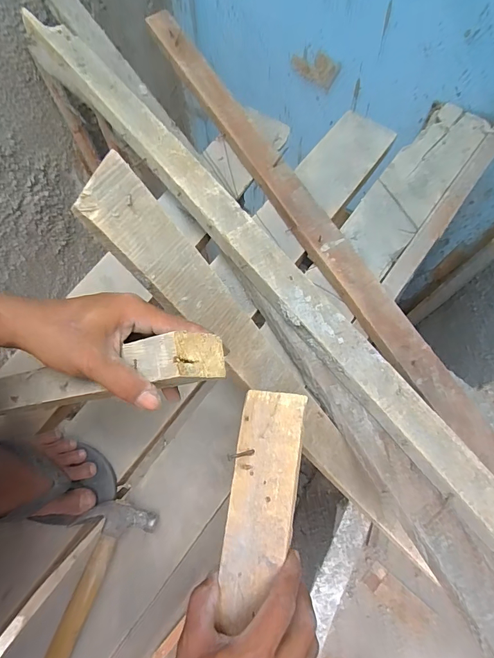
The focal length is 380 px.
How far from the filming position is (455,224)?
1382 millimetres

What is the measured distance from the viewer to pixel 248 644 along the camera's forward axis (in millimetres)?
270

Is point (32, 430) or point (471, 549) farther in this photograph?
point (32, 430)

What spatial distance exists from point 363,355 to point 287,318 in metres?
0.113

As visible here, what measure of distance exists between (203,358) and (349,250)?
1.275 ft

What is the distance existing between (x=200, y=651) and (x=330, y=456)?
304 mm

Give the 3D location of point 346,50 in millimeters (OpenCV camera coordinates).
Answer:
(261, -726, 1065)

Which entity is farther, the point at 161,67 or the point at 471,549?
the point at 161,67

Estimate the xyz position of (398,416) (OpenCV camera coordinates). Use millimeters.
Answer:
(188, 113, 476)

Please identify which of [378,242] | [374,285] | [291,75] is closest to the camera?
[374,285]

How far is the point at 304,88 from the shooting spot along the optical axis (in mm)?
1185

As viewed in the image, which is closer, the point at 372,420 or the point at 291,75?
the point at 372,420

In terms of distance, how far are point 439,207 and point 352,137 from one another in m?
0.210

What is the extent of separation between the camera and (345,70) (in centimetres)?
110.3

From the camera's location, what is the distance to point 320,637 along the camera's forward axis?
3.843ft

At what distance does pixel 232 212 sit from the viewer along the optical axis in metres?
0.571

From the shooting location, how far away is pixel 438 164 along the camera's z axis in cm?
71.1

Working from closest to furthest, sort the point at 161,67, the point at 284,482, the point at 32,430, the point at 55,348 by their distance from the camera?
the point at 55,348 < the point at 284,482 < the point at 32,430 < the point at 161,67

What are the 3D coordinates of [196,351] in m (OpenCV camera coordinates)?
(-0.038, 0.019, 0.292)

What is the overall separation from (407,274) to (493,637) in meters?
0.482

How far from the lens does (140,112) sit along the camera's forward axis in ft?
2.049

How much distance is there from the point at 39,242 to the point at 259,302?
88.5 cm

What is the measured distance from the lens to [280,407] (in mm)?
352
